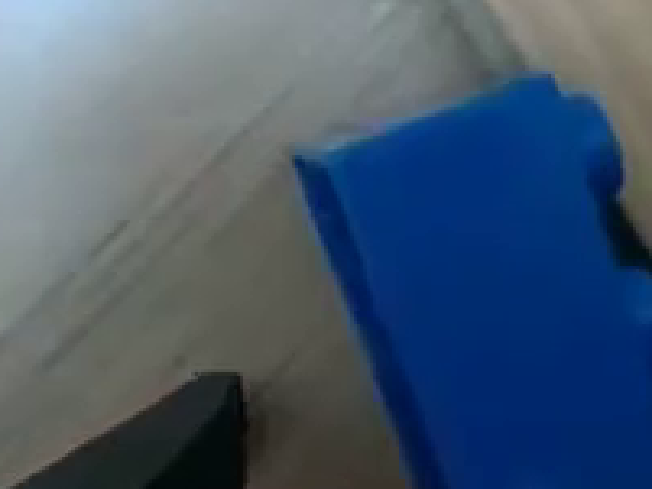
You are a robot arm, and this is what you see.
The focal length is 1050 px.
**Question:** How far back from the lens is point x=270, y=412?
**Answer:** 11.5 cm

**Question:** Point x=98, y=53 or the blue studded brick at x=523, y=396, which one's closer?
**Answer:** the blue studded brick at x=523, y=396

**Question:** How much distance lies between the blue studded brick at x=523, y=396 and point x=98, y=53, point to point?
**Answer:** 5.5 cm

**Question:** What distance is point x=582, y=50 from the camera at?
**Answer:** 10.8 cm

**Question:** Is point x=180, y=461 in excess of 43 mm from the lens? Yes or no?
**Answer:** yes

